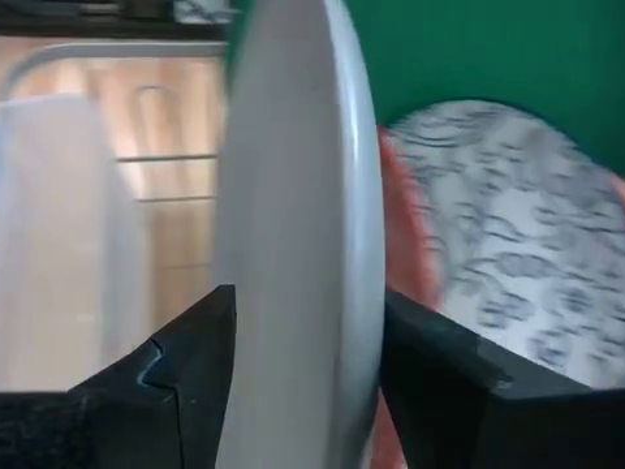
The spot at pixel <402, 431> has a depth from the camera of 3.4in.
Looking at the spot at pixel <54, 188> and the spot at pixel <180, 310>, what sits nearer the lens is the spot at pixel <54, 188>.
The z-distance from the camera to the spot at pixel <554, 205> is 7.8in.
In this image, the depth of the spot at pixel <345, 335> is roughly 3.3in.
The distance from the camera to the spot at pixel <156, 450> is 2.0in.
